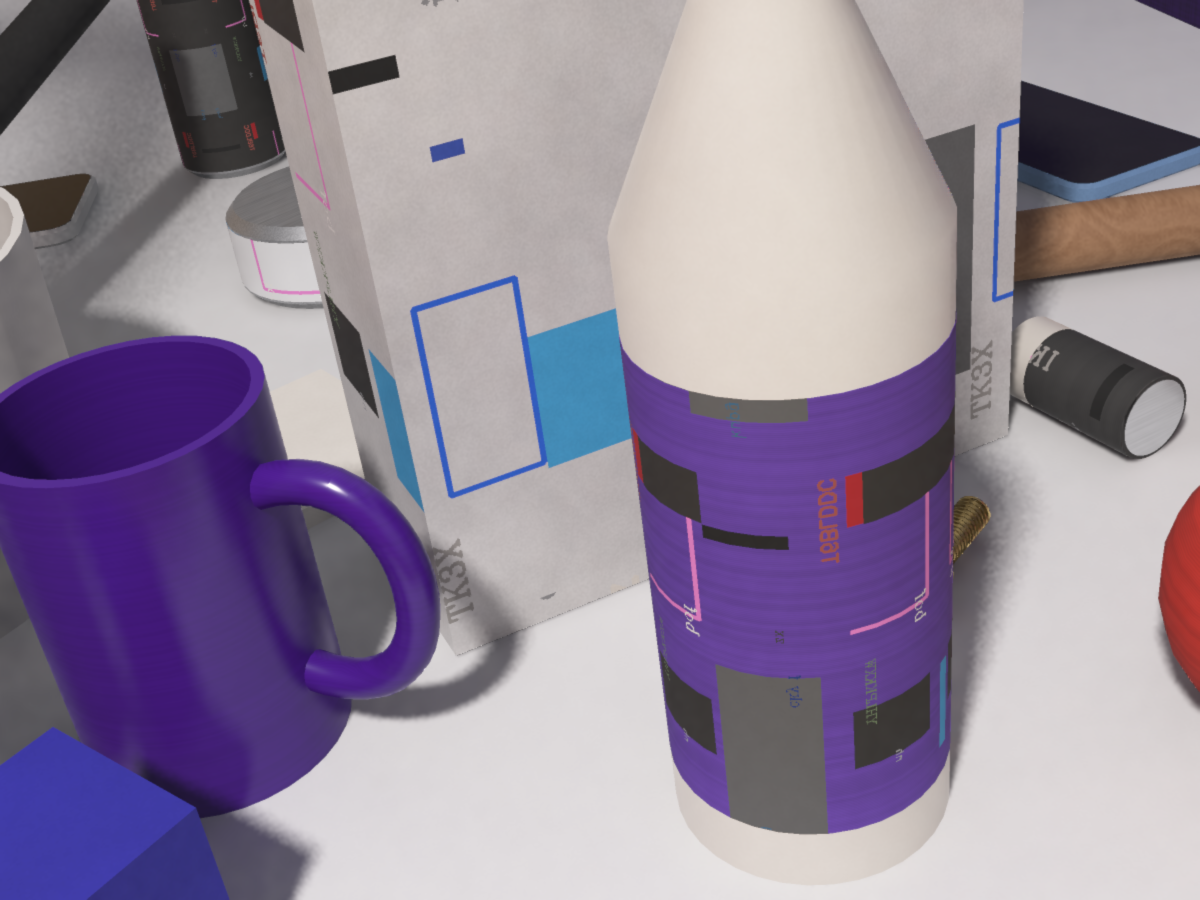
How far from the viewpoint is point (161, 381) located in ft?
1.138

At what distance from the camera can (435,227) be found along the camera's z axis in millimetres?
321

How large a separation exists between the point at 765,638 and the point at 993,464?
0.180 m

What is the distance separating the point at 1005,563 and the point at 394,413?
16.6cm

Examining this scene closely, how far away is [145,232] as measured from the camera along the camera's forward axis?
0.664 metres

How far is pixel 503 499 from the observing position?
0.361 metres

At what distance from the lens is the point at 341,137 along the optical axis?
11.92 inches

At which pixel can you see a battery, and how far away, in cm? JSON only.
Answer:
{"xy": [1095, 387], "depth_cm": 41.2}

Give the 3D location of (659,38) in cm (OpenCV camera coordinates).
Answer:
(1.3, -9.3, 32.5)

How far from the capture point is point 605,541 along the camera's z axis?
15.02 inches

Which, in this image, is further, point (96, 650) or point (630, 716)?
point (630, 716)

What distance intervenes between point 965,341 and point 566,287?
0.427 feet

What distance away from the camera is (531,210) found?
0.329m

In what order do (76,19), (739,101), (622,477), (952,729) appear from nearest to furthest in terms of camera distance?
(739,101) → (952,729) → (622,477) → (76,19)

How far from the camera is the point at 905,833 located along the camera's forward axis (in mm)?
298

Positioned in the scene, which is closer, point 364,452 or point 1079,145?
point 364,452

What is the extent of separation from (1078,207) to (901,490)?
29.3 cm

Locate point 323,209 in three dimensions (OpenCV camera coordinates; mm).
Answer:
(-66, -57, 343)
